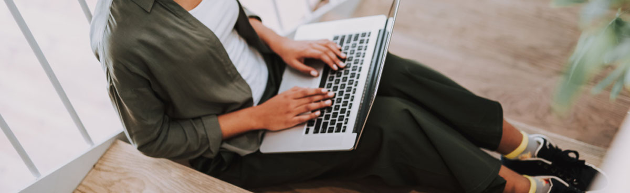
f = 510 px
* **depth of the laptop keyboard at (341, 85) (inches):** 47.3
